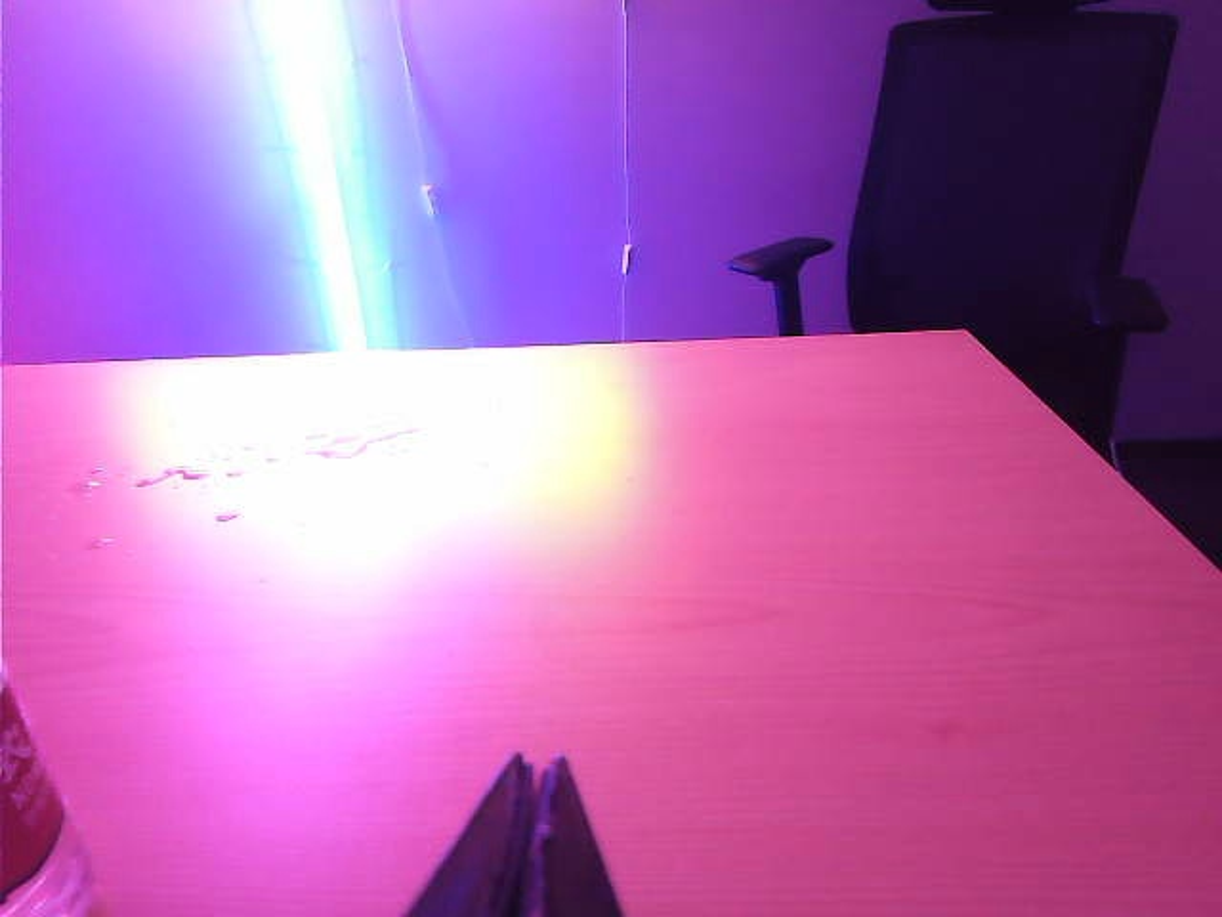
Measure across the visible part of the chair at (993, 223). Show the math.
Real span ~ 45.2 cm
Edge pixels: (853, 218), (1128, 228)
Span in pixels = sqrt((1128 - 853)**2 + (228 - 218)**2) = 275 px
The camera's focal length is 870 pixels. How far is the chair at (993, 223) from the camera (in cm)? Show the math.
Distance from the camera = focal length * real span / span in pixels = 870 * 45.2 / 275 = 143.0 cm
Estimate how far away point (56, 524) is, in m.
0.490
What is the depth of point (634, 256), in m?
1.847
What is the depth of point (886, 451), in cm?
52.0
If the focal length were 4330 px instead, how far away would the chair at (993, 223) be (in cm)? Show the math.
Distance from the camera = focal length * real span / span in pixels = 4330 * 45.2 / 275 = 711.7 cm
